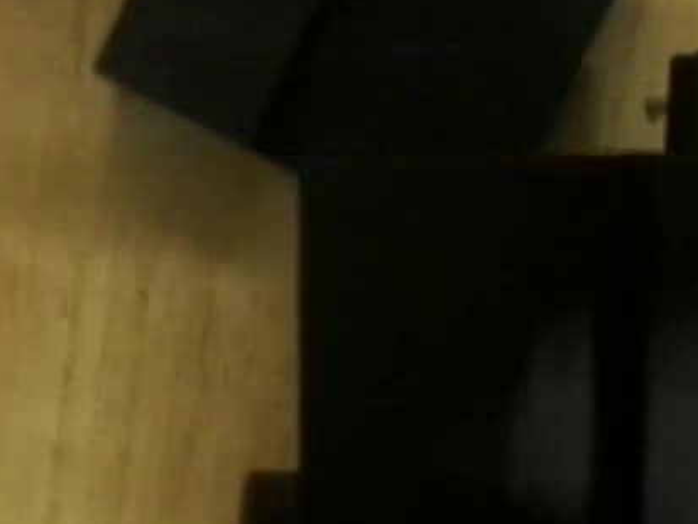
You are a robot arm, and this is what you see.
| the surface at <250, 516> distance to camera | 0.15 m |
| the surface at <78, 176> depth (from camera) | 0.20 m |
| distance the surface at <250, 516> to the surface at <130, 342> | 0.06 m |
